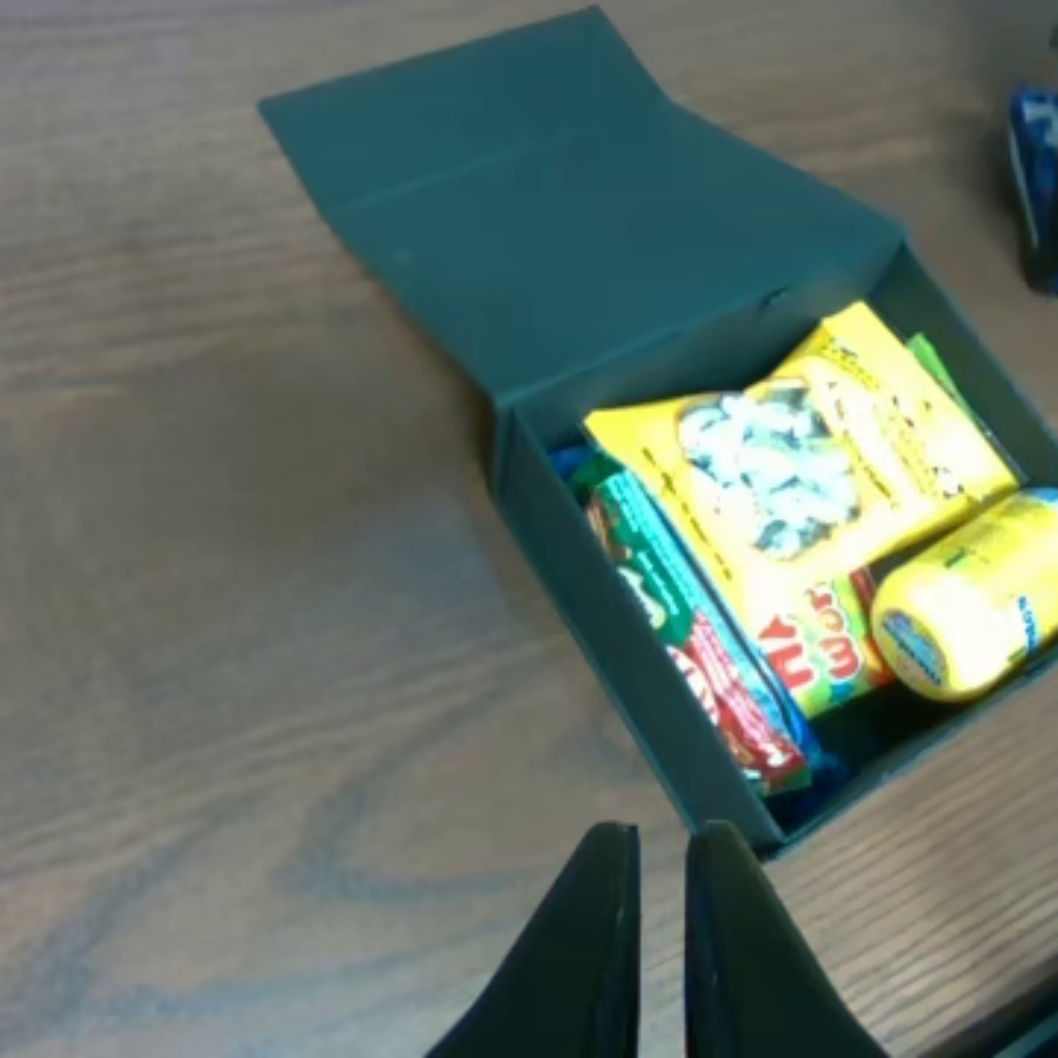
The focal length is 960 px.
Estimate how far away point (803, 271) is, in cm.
39.2
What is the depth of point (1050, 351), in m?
0.51
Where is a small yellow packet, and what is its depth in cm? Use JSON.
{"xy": [815, 468], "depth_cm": 39.8}
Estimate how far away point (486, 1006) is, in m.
0.06
